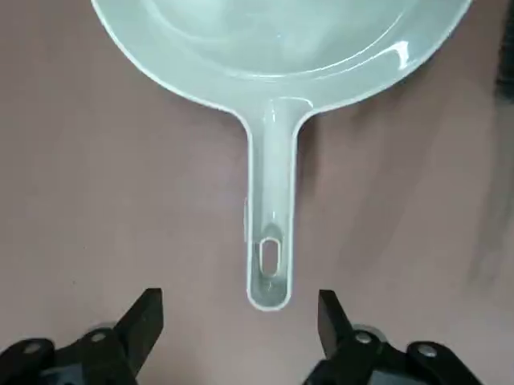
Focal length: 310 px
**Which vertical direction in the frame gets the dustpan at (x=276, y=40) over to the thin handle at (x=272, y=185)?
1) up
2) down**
2

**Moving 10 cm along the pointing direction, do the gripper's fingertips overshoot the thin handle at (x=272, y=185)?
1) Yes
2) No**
1

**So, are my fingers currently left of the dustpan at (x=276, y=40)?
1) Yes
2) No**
1

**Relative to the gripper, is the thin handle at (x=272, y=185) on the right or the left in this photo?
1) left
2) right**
2

